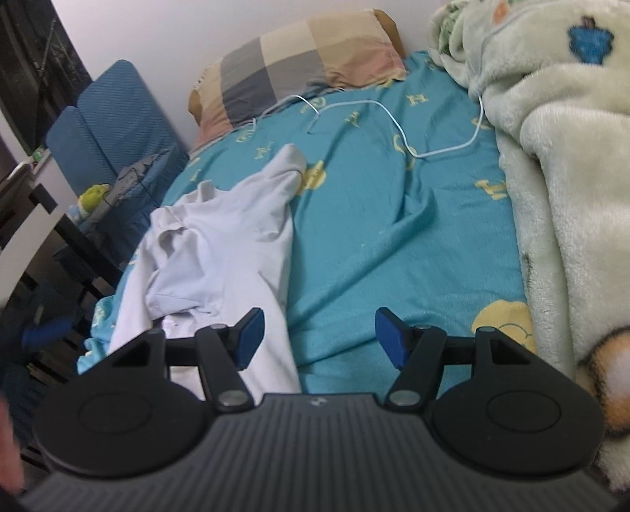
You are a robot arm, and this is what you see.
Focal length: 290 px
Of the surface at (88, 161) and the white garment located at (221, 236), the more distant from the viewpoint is the surface at (88, 161).
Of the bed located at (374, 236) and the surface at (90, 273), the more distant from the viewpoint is the surface at (90, 273).
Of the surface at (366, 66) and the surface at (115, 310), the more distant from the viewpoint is the surface at (366, 66).
